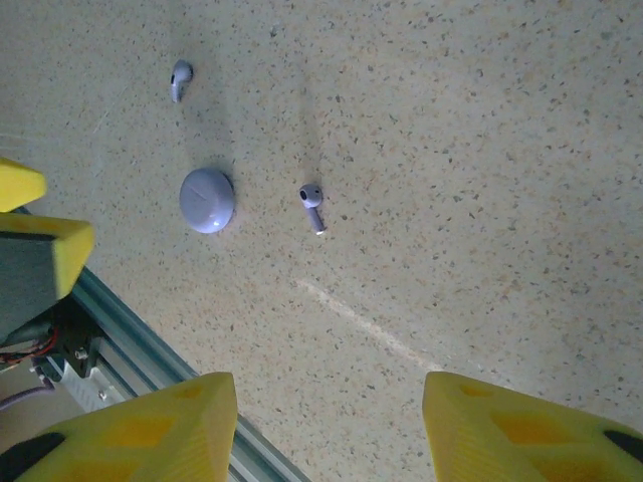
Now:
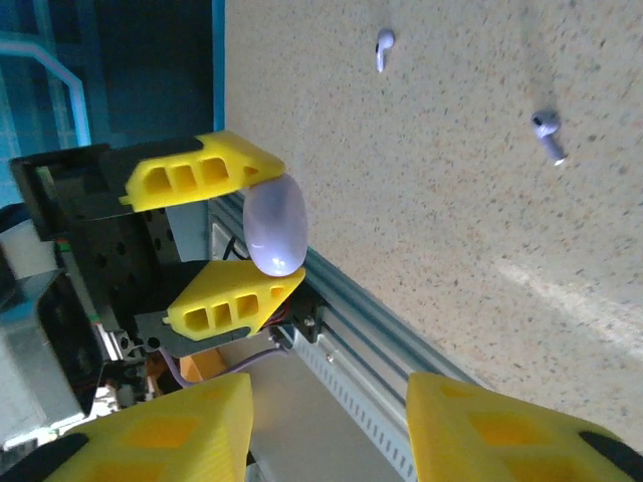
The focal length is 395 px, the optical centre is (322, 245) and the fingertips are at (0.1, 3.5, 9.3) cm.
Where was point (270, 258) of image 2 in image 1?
out of view
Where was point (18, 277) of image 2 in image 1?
out of view
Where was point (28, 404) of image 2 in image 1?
out of view
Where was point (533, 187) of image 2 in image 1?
[300, 250]
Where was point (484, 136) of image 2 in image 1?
[264, 193]
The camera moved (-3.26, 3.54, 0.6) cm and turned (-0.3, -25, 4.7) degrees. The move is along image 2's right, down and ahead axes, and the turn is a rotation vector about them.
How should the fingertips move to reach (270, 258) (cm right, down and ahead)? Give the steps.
Same point in image 1: out of view, so can't triangulate
Estimated depth ≈ 16.9 cm
Right of the camera = (x - centre x) * depth / focal length = (270 - 322) * 16.9 / 395 = -2.2 cm
Down from the camera = (y - centre y) * depth / focal length = (258 - 245) * 16.9 / 395 = 0.6 cm
Offset = (right, down, depth) - fingertips = (-2.2, 0.6, 16.9) - (0.1, 3.5, 9.3) = (-2.3, -2.9, 7.6) cm
Would the fingertips close on that exact spot? no
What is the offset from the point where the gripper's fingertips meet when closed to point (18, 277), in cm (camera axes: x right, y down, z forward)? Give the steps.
Same point in image 1: out of view, so can't triangulate
Estimated depth ≈ 14.7 cm
Right of the camera ≈ -11.5 cm
Down from the camera ≈ 1.2 cm
Offset = (right, down, depth) - fingertips = (-11.5, 1.2, 14.7) - (0.1, 3.5, 9.3) = (-11.6, -2.3, 5.4) cm
Would the fingertips close on that exact spot? no
